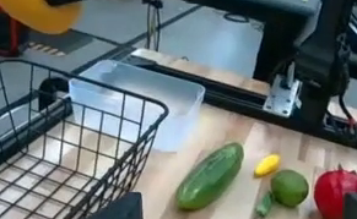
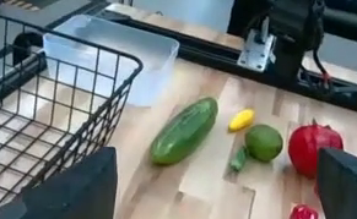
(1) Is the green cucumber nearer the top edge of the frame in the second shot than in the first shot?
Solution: yes
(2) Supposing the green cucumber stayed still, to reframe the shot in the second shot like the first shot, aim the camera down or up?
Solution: up
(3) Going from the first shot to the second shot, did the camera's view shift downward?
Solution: yes
